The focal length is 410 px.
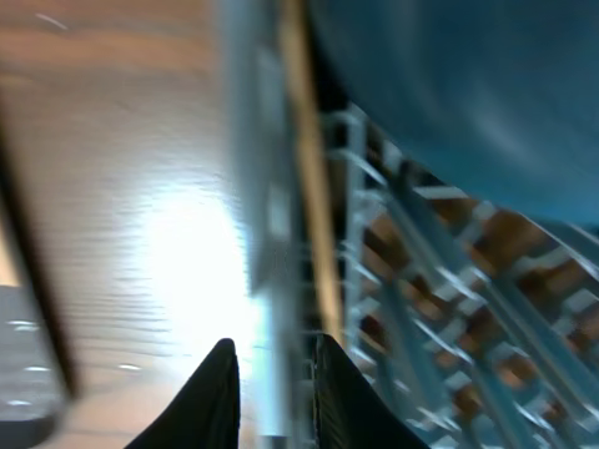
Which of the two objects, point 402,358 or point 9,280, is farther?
point 9,280

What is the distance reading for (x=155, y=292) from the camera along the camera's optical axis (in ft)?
0.747

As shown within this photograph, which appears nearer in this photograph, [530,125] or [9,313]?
[530,125]

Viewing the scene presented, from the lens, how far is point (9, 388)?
0.253 m

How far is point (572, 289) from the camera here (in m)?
0.218

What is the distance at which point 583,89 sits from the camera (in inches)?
3.42

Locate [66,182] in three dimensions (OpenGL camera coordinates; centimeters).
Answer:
(-11.9, 2.1, -19.8)

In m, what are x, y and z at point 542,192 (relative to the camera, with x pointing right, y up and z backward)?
(0.063, 0.008, -0.110)

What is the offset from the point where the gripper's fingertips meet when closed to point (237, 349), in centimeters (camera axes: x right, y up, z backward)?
(-3.1, -4.3, -15.2)

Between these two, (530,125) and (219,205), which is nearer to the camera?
(530,125)

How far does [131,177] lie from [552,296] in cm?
22.6

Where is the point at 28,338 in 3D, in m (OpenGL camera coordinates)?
(-0.167, -0.071, -0.236)

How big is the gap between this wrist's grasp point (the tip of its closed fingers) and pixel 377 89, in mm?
77

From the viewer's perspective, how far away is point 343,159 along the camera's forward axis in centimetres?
18.4

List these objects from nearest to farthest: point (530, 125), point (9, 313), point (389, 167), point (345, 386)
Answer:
1. point (345, 386)
2. point (530, 125)
3. point (389, 167)
4. point (9, 313)

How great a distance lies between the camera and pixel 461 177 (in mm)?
117

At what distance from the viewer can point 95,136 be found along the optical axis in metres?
0.189

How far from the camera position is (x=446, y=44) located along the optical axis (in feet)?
0.295

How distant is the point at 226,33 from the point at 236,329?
161 millimetres

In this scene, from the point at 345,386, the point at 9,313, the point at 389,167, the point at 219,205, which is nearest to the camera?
the point at 345,386

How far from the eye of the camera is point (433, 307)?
22.3cm

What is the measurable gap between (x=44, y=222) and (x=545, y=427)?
30.4 centimetres

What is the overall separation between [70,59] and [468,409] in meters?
0.290

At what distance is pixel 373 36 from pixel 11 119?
0.585 ft

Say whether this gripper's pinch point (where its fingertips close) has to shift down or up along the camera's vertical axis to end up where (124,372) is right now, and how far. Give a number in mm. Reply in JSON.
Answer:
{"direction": "down", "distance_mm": 61}

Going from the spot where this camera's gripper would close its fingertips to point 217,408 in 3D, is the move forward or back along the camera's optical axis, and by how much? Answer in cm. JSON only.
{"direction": "back", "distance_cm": 3.1}
